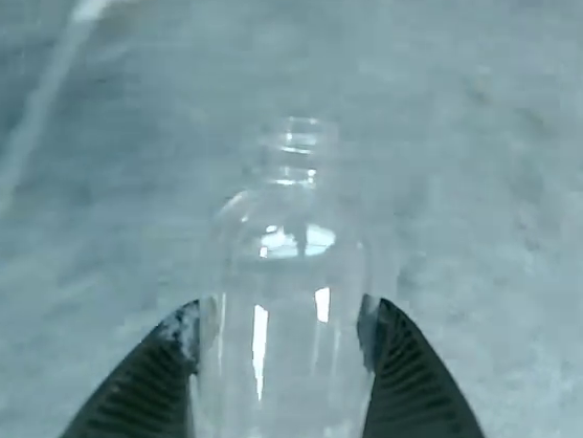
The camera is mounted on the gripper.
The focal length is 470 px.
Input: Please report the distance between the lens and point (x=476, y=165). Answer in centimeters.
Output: Roughly 24.2 cm.
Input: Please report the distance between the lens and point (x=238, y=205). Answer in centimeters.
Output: Roughly 21.3 cm.
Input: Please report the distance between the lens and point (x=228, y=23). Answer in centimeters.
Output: Roughly 21.6 cm.
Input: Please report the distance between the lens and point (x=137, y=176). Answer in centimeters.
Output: Roughly 21.5 cm.
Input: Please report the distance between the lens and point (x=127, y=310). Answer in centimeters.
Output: Roughly 21.9 cm.
